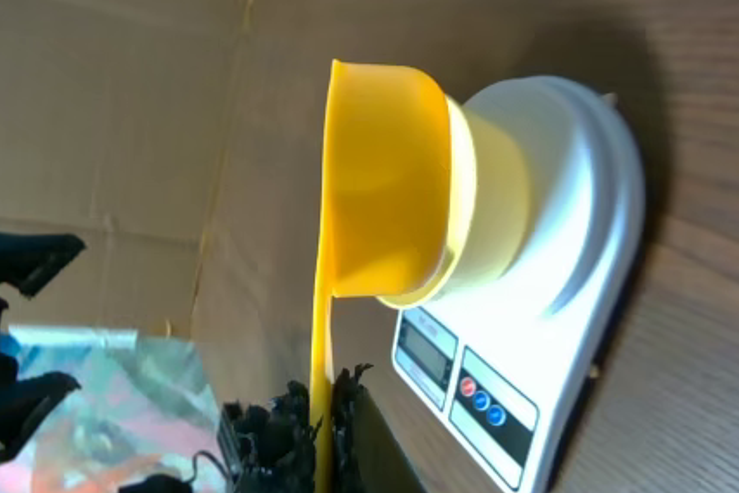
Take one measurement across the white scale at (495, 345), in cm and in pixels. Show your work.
Actual span: about 21.8 cm
Opposite edges: (466, 447), (580, 84)
Apparent span = sqrt((580 - 466)^2 + (447 - 84)^2) = 380 px
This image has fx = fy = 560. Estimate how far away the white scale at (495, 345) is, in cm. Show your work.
Depth = focal length * actual span / apparent span = 560 * 21.8 / 380 = 32.1 cm
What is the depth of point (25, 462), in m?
1.145
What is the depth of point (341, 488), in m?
0.067
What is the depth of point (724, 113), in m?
0.241
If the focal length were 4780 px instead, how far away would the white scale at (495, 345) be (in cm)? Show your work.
Depth = focal length * actual span / apparent span = 4780 * 21.8 / 380 = 274.2 cm
